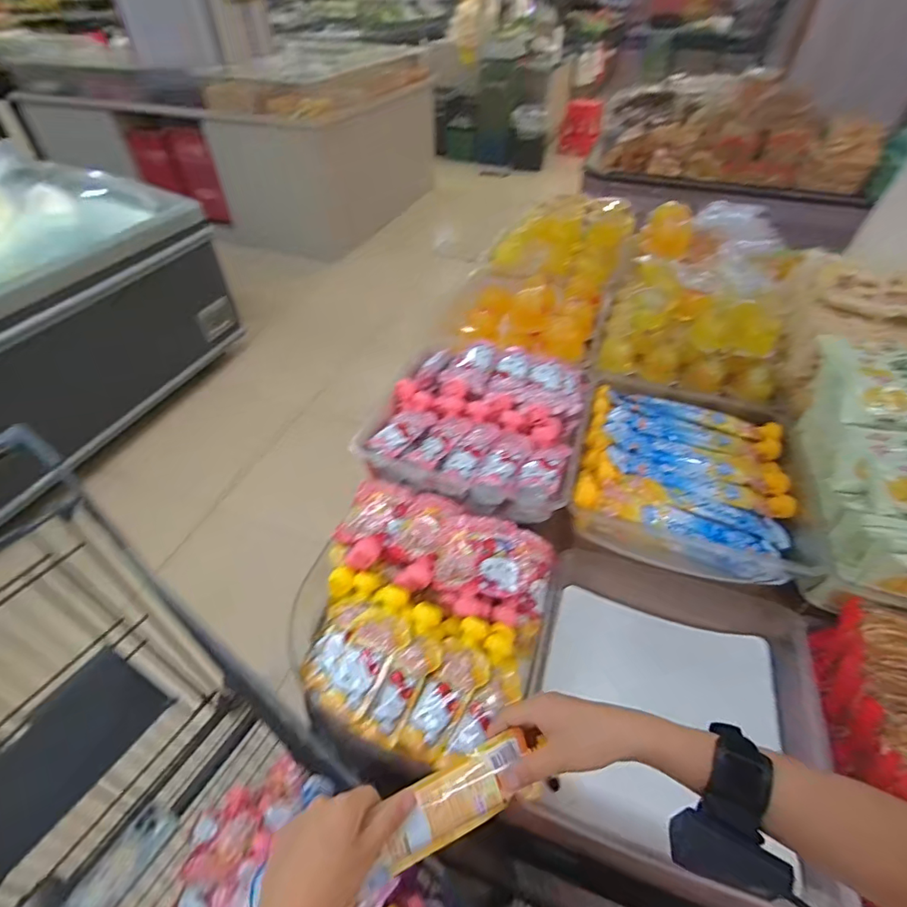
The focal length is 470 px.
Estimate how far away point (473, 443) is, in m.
0.662
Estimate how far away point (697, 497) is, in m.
0.620
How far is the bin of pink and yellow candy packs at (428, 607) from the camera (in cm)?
57.2
